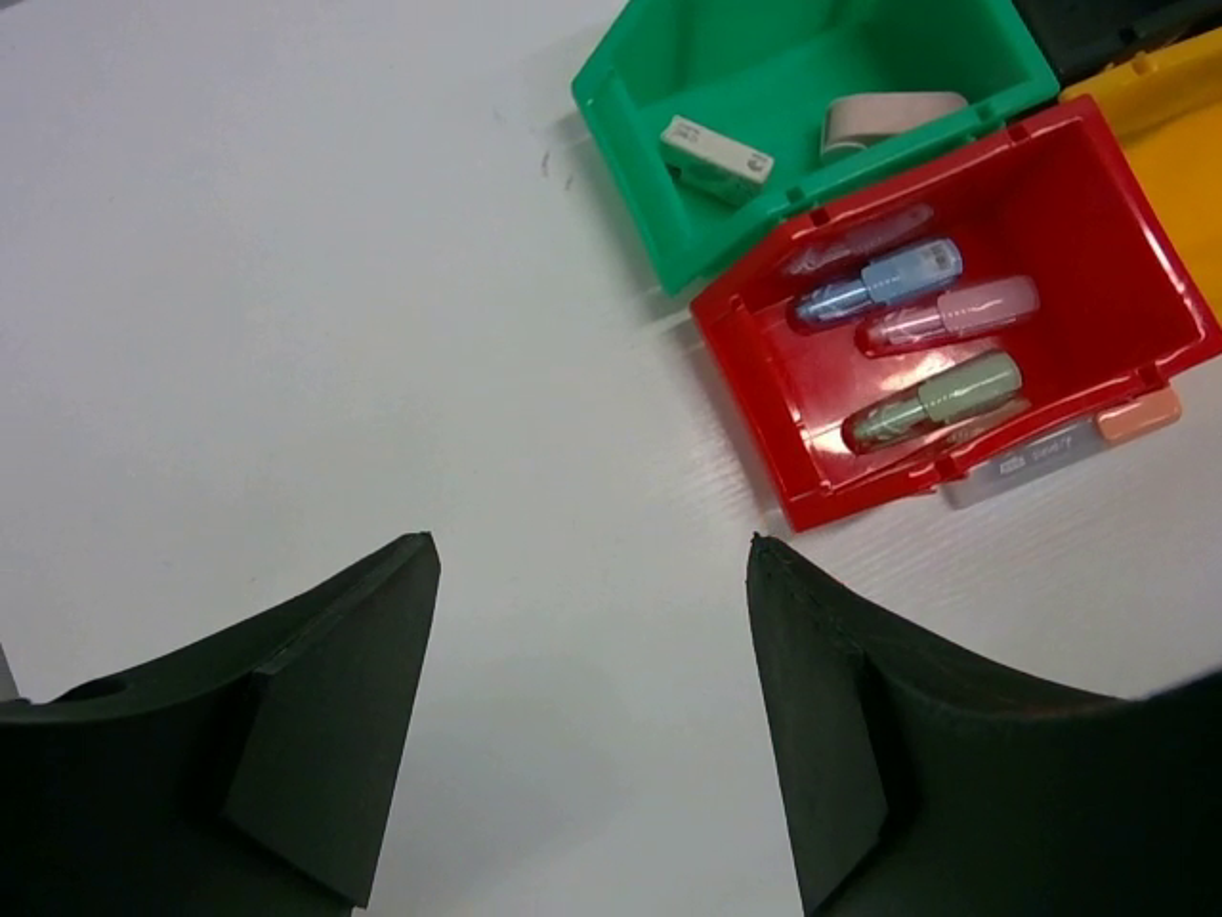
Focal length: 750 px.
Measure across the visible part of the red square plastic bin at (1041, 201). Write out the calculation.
Physical span ≈ 11.7 cm
Edges: (893, 180), (1012, 446)
Span in pixels = √((1012 - 893)² + (446 - 180)²) = 291 px
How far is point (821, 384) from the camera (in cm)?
37.2
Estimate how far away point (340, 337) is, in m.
0.381
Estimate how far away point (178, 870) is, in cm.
6.7
